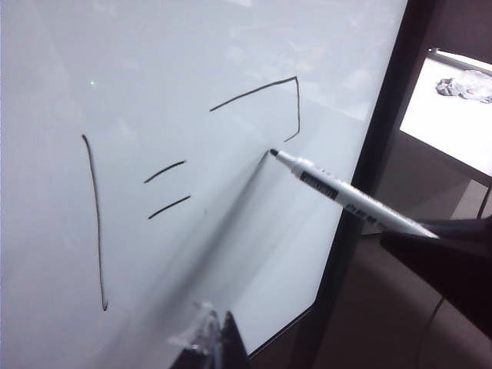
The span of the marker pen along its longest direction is 0.114 m.
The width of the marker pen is 0.015 m.
